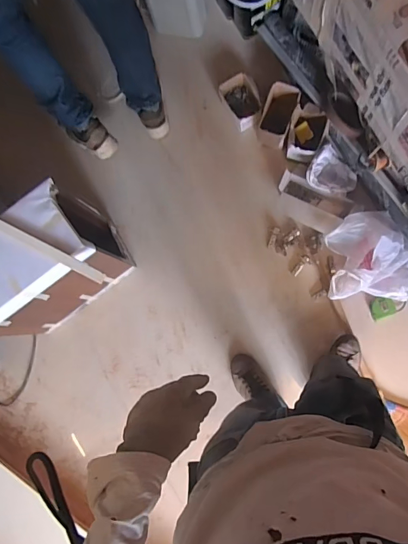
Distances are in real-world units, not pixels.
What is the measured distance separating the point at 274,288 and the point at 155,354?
48.2cm

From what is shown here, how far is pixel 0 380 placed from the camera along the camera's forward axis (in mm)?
1454

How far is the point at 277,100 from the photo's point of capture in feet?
4.355

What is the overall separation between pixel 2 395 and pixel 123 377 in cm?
45.7

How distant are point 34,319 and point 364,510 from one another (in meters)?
1.338

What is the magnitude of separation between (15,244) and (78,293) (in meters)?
0.405

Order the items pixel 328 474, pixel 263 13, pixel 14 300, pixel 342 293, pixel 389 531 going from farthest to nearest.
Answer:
pixel 263 13 > pixel 342 293 > pixel 14 300 > pixel 328 474 > pixel 389 531

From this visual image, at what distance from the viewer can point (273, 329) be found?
1347 mm

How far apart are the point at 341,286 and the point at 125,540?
1034mm

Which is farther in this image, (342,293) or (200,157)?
(200,157)

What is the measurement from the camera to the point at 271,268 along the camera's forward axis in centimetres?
136.0

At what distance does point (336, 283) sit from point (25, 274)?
2.933 feet

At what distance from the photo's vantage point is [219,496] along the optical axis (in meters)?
0.380

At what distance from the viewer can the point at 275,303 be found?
4.454 feet

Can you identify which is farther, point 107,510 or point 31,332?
point 31,332

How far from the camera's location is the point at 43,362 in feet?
4.766

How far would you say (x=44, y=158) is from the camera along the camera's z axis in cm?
182.0

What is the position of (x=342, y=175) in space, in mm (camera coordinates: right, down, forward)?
(470, -308, 1341)

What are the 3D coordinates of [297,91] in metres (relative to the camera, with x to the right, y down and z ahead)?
(0.302, -0.551, 1.301)

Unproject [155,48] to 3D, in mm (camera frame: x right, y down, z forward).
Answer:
(-154, -736, 1457)

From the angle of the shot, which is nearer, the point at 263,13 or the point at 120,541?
the point at 120,541

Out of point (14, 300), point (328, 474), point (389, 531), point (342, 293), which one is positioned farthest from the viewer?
point (342, 293)

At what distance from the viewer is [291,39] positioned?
52.77 inches
